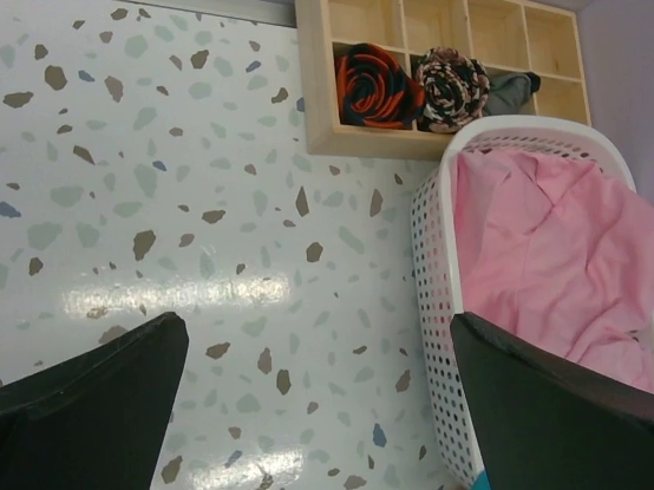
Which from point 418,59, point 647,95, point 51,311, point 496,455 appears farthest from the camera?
point 647,95

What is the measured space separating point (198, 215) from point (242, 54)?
150 millimetres

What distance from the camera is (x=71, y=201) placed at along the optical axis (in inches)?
13.27

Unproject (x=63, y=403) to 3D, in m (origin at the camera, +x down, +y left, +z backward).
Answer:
(0.027, 0.045, -0.078)

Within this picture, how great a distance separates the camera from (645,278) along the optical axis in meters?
0.43

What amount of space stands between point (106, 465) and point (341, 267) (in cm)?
33.0

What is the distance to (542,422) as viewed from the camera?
89mm

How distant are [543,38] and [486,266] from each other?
0.28 m

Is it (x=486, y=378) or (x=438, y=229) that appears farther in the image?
(x=438, y=229)

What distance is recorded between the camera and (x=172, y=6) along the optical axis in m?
0.40

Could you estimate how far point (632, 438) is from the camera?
0.06m

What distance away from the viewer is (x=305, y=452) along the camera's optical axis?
1.237 ft

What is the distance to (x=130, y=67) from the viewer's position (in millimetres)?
369

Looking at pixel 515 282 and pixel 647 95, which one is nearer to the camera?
pixel 515 282

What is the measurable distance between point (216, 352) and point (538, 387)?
0.31 m

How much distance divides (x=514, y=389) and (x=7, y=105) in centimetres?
37.8

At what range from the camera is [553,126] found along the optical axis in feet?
1.40

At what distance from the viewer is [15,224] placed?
32.0cm

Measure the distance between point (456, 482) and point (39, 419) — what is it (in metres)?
0.45

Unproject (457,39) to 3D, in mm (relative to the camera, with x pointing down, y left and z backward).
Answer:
(-198, -126, -455)

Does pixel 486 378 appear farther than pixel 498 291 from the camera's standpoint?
No

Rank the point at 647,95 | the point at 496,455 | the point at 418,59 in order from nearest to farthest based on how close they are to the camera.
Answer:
the point at 496,455
the point at 418,59
the point at 647,95

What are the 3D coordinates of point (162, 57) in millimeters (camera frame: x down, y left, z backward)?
(-153, 134, -381)
